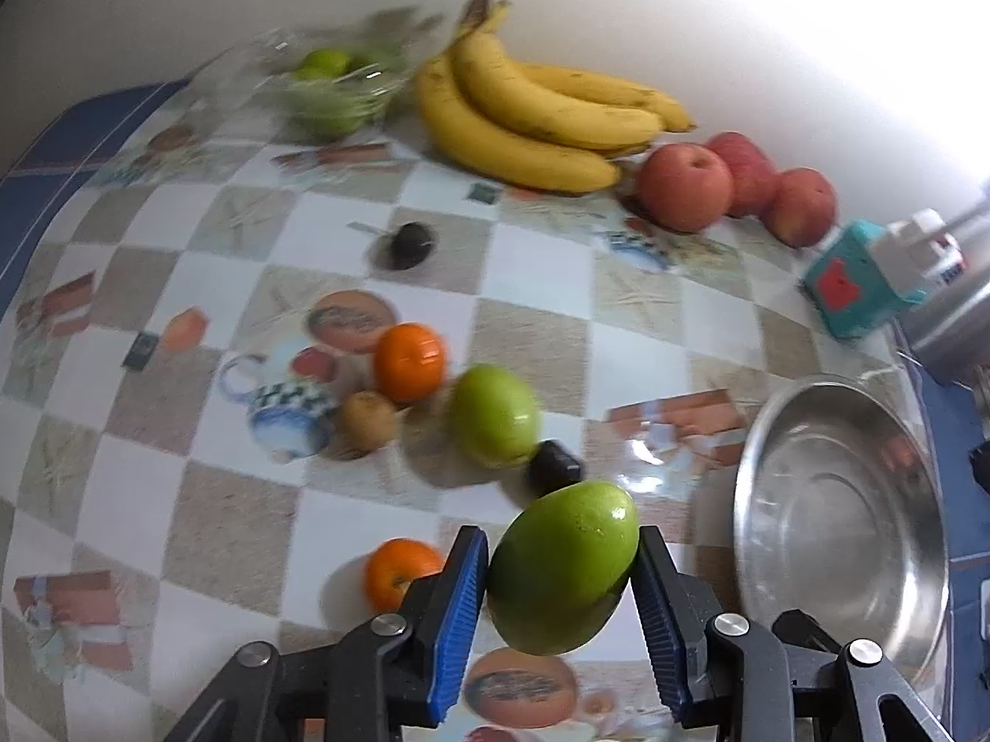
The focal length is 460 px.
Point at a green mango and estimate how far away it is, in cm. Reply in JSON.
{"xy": [562, 567], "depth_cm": 10.0}
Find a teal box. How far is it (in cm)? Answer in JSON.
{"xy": [849, 290], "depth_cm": 30.9}
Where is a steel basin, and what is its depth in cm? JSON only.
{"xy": [842, 519], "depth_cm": 26.4}
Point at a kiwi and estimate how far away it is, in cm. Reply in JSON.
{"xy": [368, 419], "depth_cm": 18.5}
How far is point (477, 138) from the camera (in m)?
0.269
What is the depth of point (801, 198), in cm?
33.4
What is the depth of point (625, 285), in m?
0.281
